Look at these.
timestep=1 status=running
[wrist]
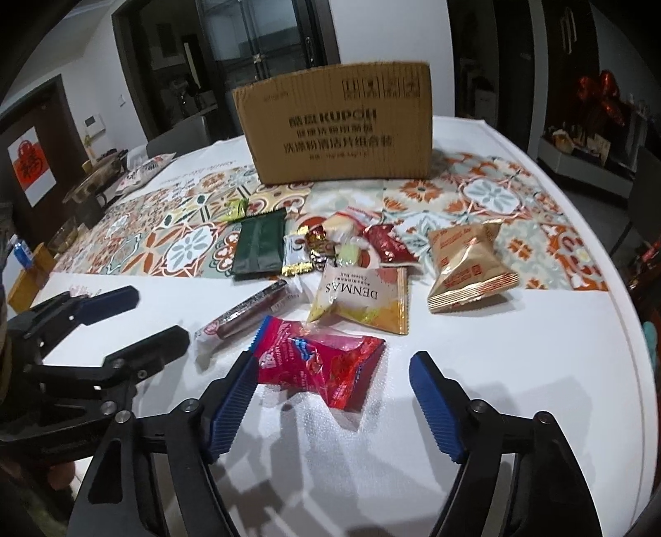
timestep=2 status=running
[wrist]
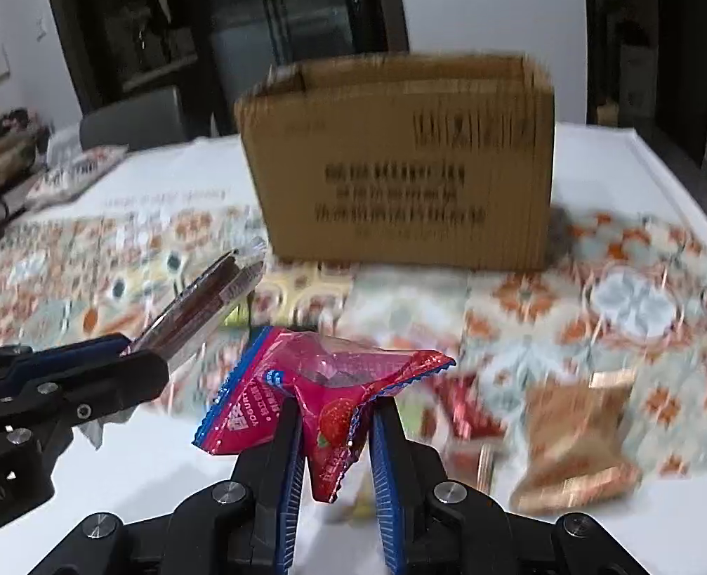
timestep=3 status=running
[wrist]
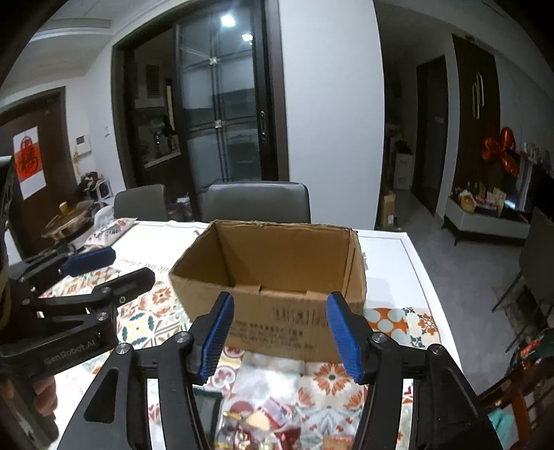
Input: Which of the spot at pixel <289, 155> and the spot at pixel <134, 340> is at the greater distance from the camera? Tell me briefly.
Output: Looks like the spot at pixel <289, 155>.
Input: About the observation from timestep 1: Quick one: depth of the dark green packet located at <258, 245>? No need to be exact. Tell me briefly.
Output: Close to 232 millimetres.
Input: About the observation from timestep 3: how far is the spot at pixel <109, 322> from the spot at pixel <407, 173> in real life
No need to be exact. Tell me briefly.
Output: Around 3630 millimetres.
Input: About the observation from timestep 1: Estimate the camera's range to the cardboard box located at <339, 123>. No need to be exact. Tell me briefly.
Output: About 247 millimetres.
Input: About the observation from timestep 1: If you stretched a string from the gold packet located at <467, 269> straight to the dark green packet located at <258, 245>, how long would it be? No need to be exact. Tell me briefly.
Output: Around 180 millimetres, point to point.
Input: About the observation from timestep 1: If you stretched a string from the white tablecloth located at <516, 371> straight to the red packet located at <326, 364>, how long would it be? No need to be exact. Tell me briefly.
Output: Roughly 122 millimetres in a straight line.
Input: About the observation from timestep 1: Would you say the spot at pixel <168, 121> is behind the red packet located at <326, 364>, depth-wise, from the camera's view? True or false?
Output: True.
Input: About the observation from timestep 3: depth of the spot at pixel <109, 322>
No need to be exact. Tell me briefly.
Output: About 82 millimetres.
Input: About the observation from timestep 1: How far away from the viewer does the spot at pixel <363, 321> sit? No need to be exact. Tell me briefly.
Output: 160 millimetres from the camera.
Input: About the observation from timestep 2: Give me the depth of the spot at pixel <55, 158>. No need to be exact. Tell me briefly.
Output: I'd estimate 700 millimetres.
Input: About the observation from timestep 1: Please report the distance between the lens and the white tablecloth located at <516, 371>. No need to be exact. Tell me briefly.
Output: That's 126 millimetres.
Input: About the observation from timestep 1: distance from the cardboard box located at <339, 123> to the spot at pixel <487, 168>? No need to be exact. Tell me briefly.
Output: Approximately 226 millimetres.
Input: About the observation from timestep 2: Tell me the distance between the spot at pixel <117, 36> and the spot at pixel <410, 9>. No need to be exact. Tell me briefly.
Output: The distance is about 2228 millimetres.
